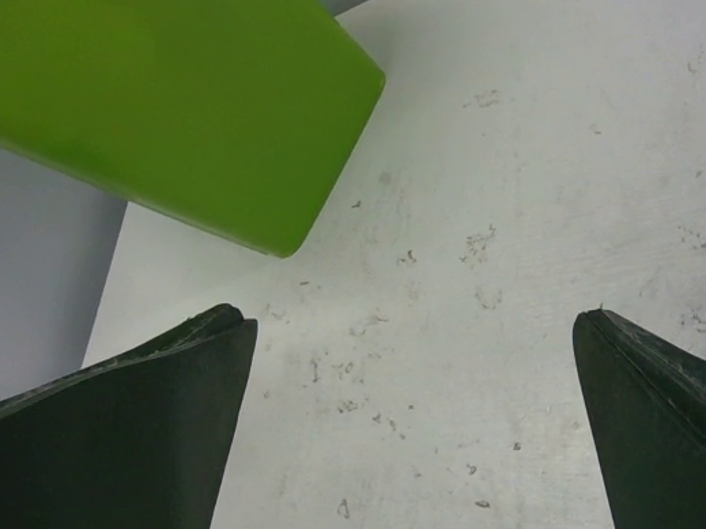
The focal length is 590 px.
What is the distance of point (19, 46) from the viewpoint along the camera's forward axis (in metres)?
0.396

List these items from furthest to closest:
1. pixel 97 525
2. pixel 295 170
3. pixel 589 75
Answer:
pixel 295 170 > pixel 589 75 > pixel 97 525

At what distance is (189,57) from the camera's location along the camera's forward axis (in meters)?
0.470

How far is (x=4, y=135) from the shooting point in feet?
1.359

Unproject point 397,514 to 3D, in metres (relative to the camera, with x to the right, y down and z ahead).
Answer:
(0.034, 0.182, 0.432)

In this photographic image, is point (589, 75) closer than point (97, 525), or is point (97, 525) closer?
point (97, 525)

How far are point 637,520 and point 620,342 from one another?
0.033m

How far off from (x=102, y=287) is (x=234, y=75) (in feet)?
1.684

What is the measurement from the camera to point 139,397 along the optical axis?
0.313 feet

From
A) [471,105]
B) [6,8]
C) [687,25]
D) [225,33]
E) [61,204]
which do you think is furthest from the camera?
[61,204]

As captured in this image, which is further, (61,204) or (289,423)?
(61,204)

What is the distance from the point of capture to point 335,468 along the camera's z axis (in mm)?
484

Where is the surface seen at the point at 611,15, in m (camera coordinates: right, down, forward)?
(0.213, -0.205, 0.457)

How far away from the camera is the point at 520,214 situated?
45.0 cm

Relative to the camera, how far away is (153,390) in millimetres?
99

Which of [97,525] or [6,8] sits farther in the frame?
[6,8]

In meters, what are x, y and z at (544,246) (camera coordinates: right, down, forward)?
(0.143, -0.013, 0.427)

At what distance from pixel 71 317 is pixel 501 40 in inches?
26.65

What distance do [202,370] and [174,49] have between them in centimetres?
40.1

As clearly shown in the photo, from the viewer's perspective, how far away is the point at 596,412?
0.428 ft

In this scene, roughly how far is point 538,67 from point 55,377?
0.721 metres

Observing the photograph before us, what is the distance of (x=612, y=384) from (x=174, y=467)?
86 millimetres

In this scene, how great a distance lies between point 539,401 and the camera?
389 millimetres
